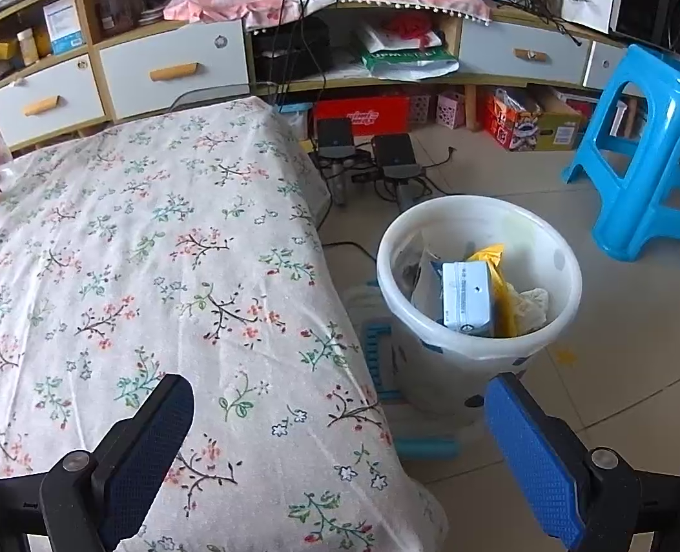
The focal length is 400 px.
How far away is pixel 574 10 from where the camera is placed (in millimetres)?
955

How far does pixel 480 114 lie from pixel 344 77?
480 mm

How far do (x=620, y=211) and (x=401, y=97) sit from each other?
0.677 m

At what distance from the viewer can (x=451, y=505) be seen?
0.461m

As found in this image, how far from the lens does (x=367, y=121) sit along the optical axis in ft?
3.593

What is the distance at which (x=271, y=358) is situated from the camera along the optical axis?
260mm

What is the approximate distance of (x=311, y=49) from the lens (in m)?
0.876

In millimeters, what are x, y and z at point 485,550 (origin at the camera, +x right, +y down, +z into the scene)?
(192, 364, 410)

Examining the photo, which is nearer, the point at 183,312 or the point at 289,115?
the point at 183,312

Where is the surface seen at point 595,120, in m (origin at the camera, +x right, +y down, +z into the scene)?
(0.682, -0.411, 0.843)

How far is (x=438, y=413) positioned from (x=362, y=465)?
9.56 inches

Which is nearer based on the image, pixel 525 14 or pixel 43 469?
pixel 43 469

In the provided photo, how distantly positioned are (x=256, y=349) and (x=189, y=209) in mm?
189

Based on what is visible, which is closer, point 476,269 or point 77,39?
point 476,269

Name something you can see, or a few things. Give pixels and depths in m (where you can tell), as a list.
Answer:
- pale blue milk carton (465,297): 0.283 m
- yellow wrapper (500,297)
- white trash bin (474,365): 0.304 m
- blue stool (661,152): 0.603 m

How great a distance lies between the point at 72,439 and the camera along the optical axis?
21.0 centimetres

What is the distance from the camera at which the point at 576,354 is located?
61.4 centimetres

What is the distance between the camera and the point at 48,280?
314mm
